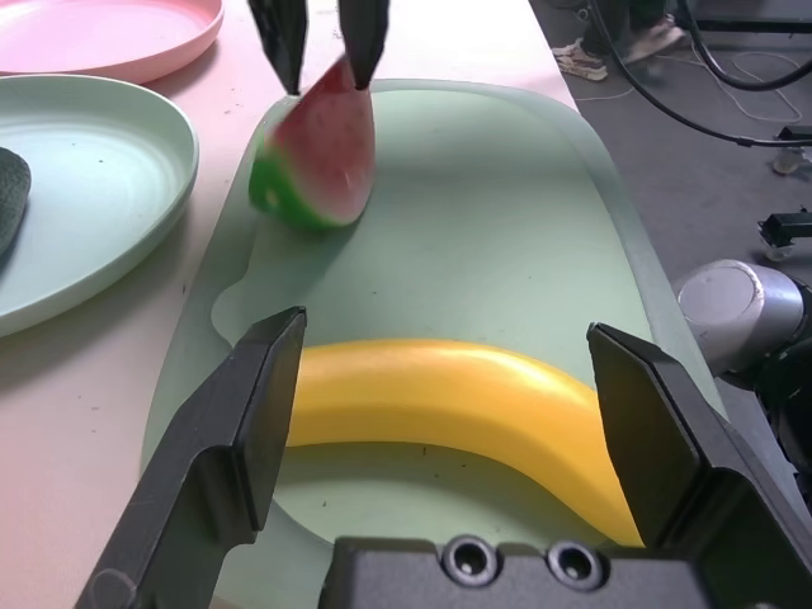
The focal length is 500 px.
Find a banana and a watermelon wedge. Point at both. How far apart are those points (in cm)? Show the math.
Banana: at (497, 405), depth: about 14.8 cm
Watermelon wedge: at (314, 165), depth: about 21.9 cm
Gap across the image: about 11.3 cm
Depth gap = 21.9 - 14.8 = 7.1 cm
Distance = sqrt(gap across the image^2 + depth gap^2) = sqrt(11.3^2 + 7.1^2) = 13.3 cm
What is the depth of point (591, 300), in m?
0.23
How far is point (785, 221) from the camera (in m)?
1.20
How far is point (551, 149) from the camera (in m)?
0.31
